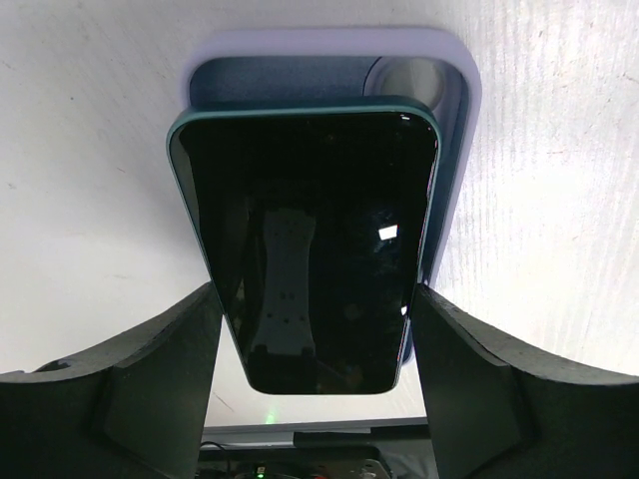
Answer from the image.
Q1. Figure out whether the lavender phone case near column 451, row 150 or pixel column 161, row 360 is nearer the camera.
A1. Pixel column 161, row 360

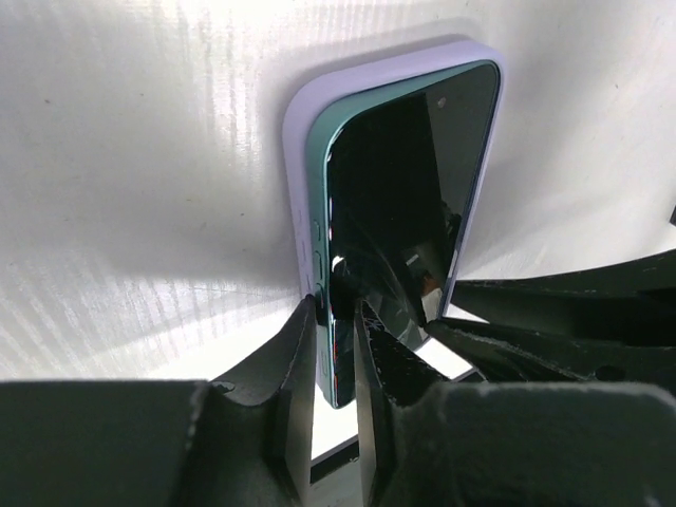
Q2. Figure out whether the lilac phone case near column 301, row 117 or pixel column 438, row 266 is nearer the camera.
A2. The lilac phone case near column 301, row 117

